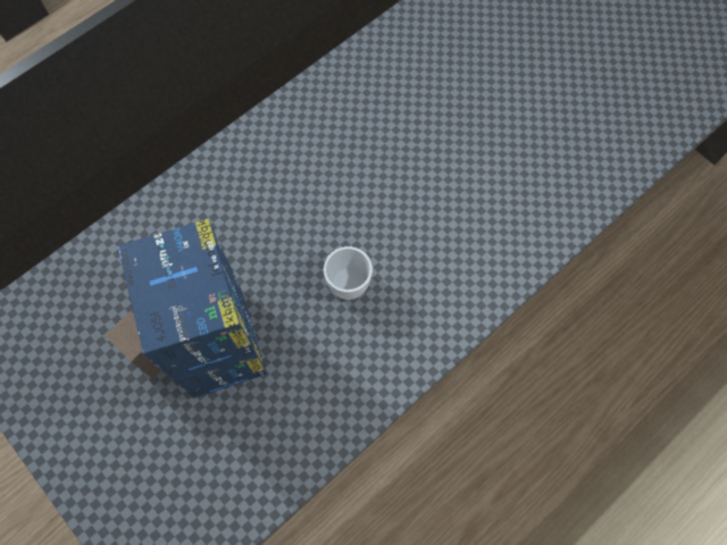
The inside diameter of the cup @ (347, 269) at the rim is 62 millimeters.
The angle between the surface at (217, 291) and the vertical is 90 deg.
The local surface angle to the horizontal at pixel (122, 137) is 90 deg.
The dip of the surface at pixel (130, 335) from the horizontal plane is 0 deg.
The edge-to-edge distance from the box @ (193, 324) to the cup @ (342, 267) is 119 millimeters.
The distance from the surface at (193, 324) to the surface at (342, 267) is 327 millimeters.
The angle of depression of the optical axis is 69 deg.
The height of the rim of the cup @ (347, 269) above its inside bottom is 57 millimeters.
